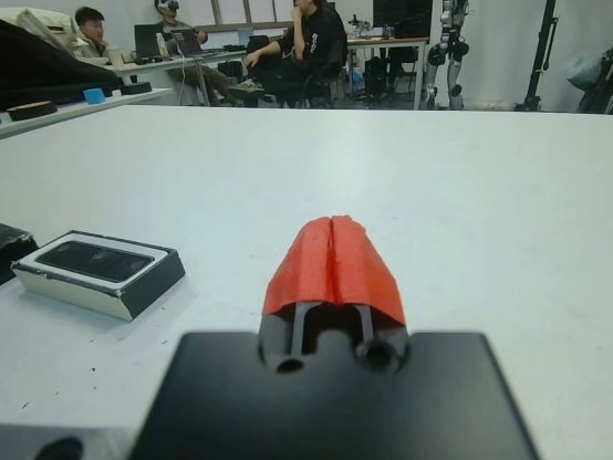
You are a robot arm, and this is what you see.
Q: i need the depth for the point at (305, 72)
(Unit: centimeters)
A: approx. 243.0 cm
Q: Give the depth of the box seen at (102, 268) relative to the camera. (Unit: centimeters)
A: approx. 21.7 cm
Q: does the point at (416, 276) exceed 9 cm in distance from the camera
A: yes
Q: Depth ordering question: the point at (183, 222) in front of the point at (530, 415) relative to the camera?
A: no
